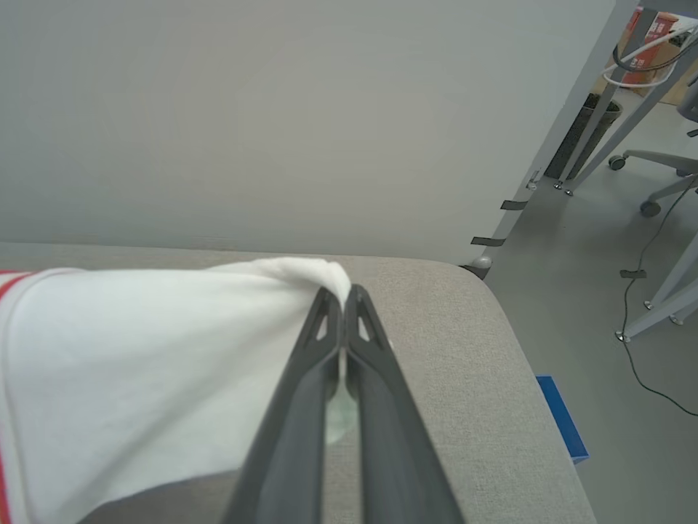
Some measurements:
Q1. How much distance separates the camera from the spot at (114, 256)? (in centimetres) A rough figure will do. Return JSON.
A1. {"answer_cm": 45}

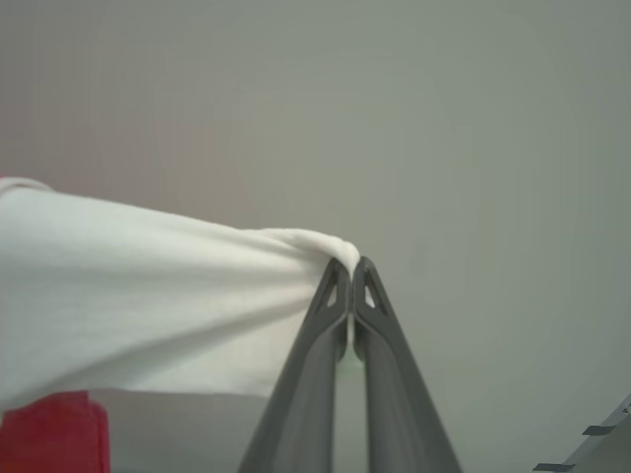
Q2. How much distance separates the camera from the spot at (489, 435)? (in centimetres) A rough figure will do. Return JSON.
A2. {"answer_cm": 37}

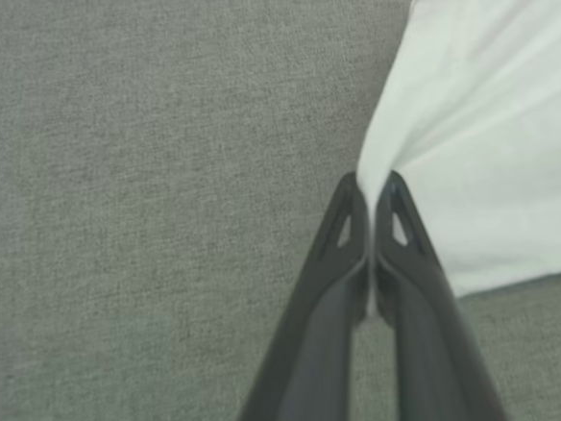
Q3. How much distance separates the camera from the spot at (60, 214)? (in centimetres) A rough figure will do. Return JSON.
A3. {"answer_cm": 17}

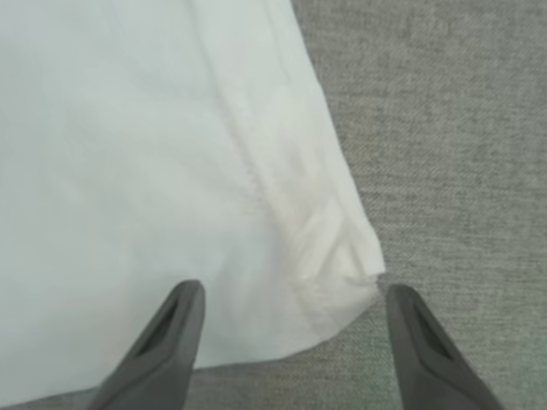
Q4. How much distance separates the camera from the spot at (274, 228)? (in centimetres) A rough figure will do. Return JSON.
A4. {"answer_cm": 11}

